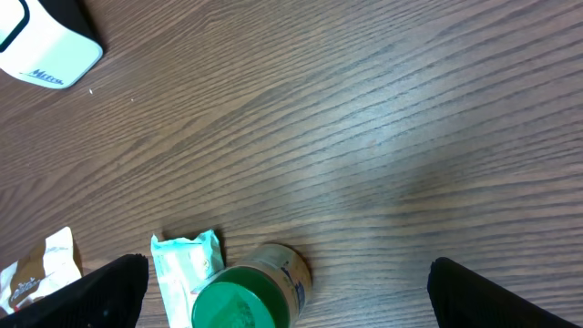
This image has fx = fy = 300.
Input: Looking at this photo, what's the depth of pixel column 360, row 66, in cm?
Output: 23.6
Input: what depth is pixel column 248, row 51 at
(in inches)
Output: 10.6
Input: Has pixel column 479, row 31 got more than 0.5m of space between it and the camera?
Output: no
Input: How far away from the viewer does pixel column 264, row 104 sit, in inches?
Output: 10.5
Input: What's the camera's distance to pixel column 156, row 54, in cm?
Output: 30.4
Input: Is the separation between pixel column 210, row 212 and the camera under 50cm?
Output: yes
